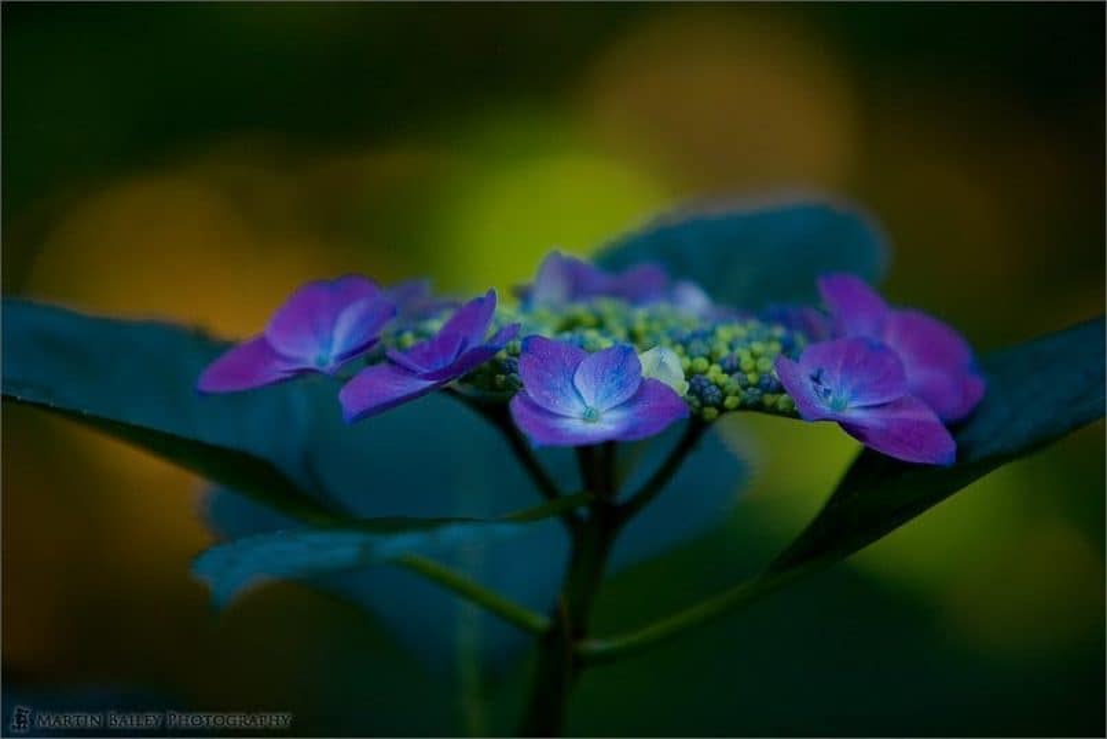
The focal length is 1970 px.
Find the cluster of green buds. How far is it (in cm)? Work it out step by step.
Position in the image: (659, 343)
Edge pixels: (387, 335), (795, 355)
Apparent size = √((795 − 387)² + (355 − 335)²) = 408 px
True size ≈ 7.5 cm
Depth = focal length × true size ÷ apparent size = 1970 × 7.5 ÷ 408 = 36.2 cm
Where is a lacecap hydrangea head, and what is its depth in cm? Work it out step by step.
Position in the image: (623, 340)
Edge pixels: (222, 357), (981, 379)
Apparent size = √((981 − 222)² + (379 − 357)²) = 759 px
True size ≈ 14.1 cm
Depth = focal length × true size ÷ apparent size = 1970 × 14.1 ÷ 759 = 36.6 cm
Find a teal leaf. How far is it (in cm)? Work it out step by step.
Position in the image: (333, 549)
Edge pixels: (193, 569), (523, 525)
Apparent size = √((523 − 193)² + (569 − 525)²) = 333 px
True size ≈ 5.2 cm
Depth = focal length × true size ÷ apparent size = 1970 × 5.2 ÷ 333 = 30.8 cm
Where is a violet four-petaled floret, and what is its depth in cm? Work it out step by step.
Position in the image: (589, 395)
Edge pixels: (523, 386), (688, 410)
Apparent size = √((688 − 523)² + (410 − 386)²) = 167 px
True size ≈ 2.8 cm
Depth = focal length × true size ÷ apparent size = 1970 × 2.8 ÷ 167 = 33.0 cm
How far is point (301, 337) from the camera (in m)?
0.369
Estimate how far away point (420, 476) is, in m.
0.467
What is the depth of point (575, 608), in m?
0.372
